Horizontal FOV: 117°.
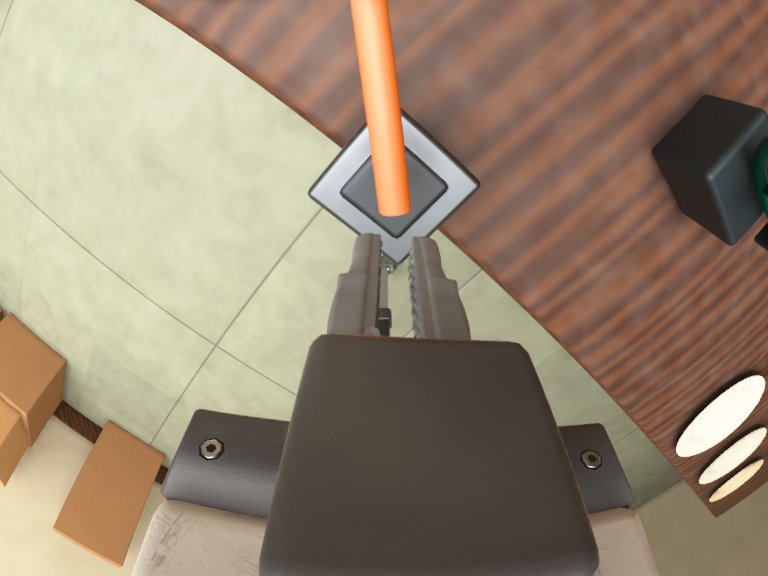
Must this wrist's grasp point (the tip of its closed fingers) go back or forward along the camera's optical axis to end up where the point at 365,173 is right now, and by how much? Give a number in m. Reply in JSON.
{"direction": "forward", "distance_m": 0.093}

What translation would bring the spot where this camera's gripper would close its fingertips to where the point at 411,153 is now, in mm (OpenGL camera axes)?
(14, 79, -86)

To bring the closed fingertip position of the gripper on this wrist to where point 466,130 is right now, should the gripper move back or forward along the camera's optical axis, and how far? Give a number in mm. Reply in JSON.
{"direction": "forward", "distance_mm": 139}

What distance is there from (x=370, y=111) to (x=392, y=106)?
0.01 m

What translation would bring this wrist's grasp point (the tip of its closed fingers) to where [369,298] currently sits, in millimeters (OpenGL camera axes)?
(-10, -20, 50)

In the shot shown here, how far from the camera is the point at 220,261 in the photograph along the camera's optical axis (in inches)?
49.73

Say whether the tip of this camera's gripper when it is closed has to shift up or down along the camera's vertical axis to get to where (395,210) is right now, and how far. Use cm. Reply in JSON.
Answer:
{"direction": "up", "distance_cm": 3.0}

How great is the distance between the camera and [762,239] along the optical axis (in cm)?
23.5

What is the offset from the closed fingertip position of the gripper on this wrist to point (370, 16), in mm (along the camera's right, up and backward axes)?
(-12, 126, 7)

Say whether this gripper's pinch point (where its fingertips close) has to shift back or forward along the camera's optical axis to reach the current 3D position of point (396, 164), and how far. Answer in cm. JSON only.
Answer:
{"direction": "forward", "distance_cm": 3.9}

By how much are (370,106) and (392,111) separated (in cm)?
1.3

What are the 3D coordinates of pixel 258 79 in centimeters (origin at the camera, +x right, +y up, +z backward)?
(-11.1, 18.5, -28.4)

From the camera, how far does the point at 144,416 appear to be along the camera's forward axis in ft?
5.93

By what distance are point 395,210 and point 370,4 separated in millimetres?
121

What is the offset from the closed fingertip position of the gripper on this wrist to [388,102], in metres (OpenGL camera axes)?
(-0.003, 0.085, -0.020)

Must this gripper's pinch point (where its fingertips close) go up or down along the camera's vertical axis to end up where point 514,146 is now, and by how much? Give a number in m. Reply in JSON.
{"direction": "up", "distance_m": 0.113}

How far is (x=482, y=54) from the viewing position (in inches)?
10.60

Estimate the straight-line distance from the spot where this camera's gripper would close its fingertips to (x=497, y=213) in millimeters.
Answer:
216

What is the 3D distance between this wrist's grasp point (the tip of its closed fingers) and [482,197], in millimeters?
206

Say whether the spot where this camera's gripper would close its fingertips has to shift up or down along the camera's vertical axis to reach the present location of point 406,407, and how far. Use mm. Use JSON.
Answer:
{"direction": "down", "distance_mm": 29}
